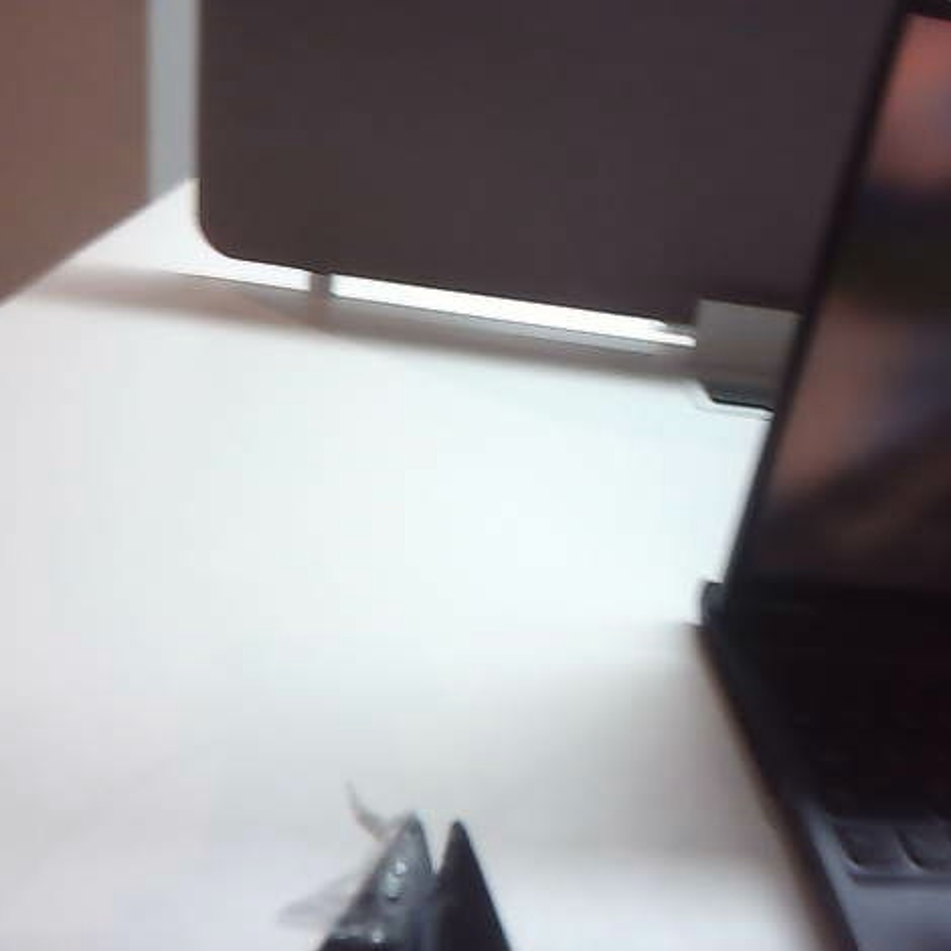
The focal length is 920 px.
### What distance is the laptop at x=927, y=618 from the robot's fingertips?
374 millimeters

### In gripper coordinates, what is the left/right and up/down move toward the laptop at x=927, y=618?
right 190 millimeters, then down 173 millimeters

